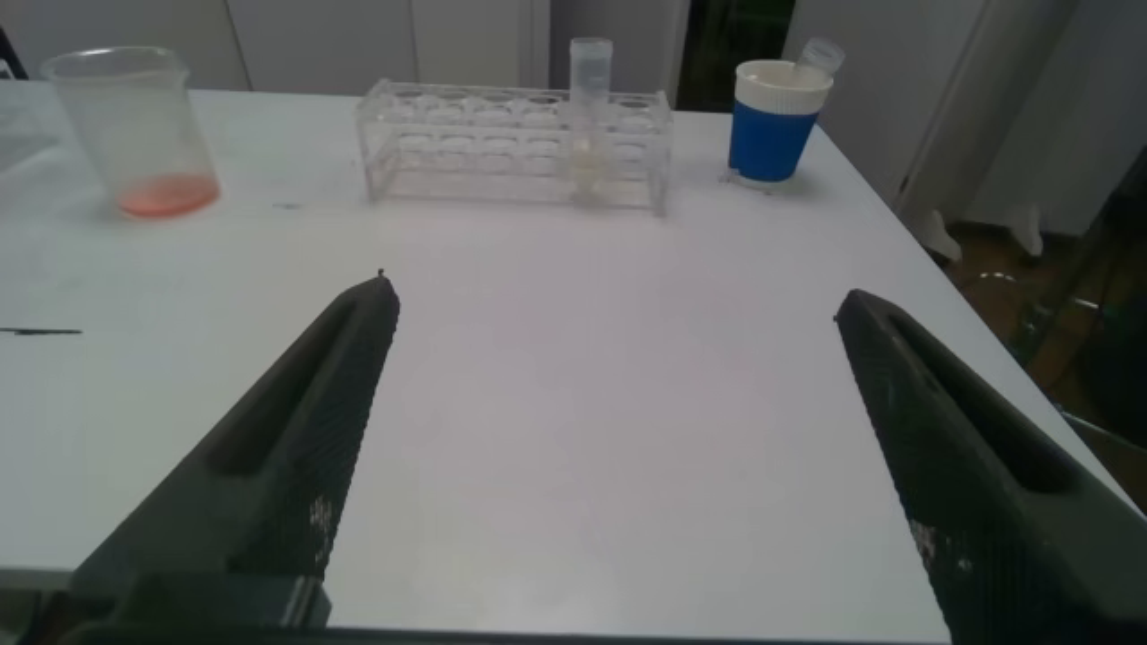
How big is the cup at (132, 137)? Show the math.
True size: about 12.2 cm
Opposite edges: (108, 48), (154, 218)
Apparent size = sqrt((154 - 108)^2 + (218 - 48)^2) = 176 px
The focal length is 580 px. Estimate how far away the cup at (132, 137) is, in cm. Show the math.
Distance from the camera = focal length * true size / apparent size = 580 * 12.2 / 176 = 40.2 cm
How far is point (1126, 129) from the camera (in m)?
1.552
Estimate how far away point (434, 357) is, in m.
0.328
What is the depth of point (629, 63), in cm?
119.9
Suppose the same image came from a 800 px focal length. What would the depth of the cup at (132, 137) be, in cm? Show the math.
Distance from the camera = focal length * true size / apparent size = 800 * 12.2 / 176 = 55.5 cm
